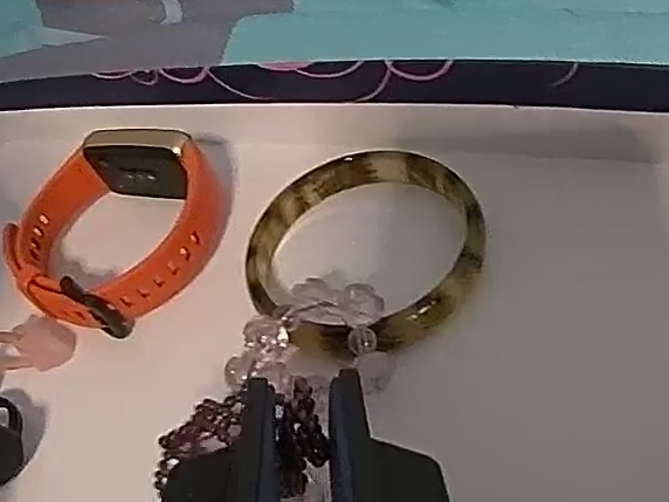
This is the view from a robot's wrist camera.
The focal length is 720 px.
From the box at (x=629, y=397) to the orange watch at (x=156, y=165): what is the 3D move in camera-relative left/right, up/down and forward/back? (Unit: millimeters) A rough figure will do.
Answer:
Left: 111 millimeters, then up: 54 millimeters, then forward: 78 millimeters
is a 80 millimeters opening between the fingers too small for the orange watch?
Answer:
No
